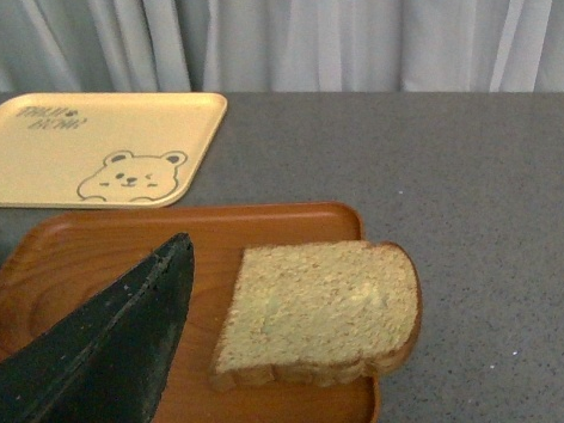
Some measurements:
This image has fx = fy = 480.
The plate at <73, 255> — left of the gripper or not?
yes
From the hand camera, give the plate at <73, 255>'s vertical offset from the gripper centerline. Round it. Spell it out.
down by twenty-three centimetres
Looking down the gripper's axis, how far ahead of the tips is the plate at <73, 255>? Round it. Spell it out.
twenty-four centimetres
